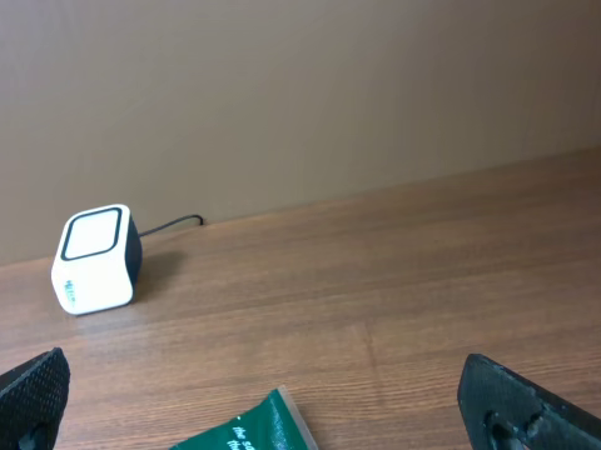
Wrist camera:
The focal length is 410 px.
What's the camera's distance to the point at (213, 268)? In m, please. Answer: Around 0.50 m.
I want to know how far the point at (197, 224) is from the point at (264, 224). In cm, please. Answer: Around 12 cm.
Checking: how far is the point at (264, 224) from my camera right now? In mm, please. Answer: Around 590 mm.
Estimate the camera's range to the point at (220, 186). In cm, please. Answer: Around 60 cm.
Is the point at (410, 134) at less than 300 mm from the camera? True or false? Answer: False.
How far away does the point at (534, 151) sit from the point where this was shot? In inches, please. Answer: Around 24 in.
